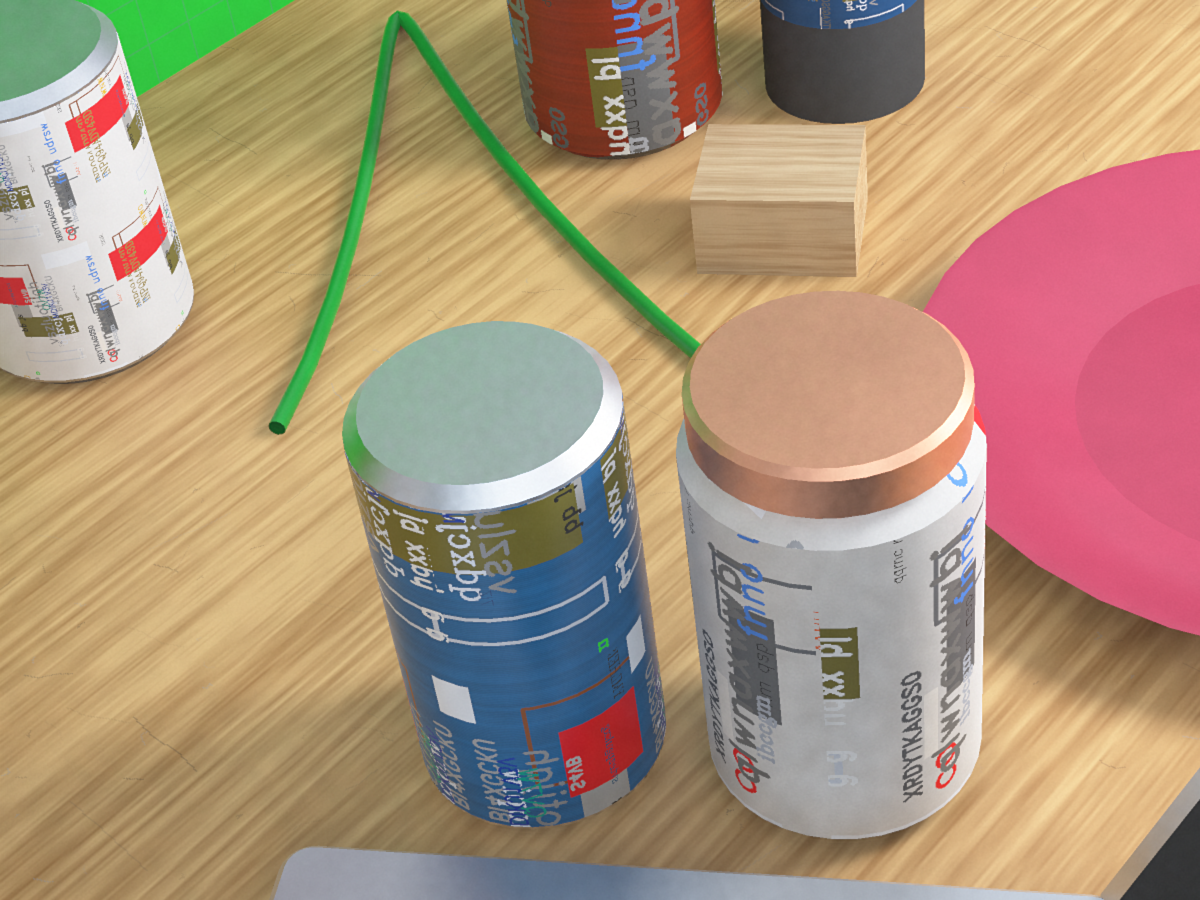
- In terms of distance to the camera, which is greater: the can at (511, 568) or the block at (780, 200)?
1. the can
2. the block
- 2.
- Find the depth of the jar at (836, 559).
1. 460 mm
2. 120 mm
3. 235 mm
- 1.
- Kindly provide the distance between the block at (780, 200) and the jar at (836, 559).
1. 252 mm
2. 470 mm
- 1.
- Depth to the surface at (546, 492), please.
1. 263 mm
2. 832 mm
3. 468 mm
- 3.
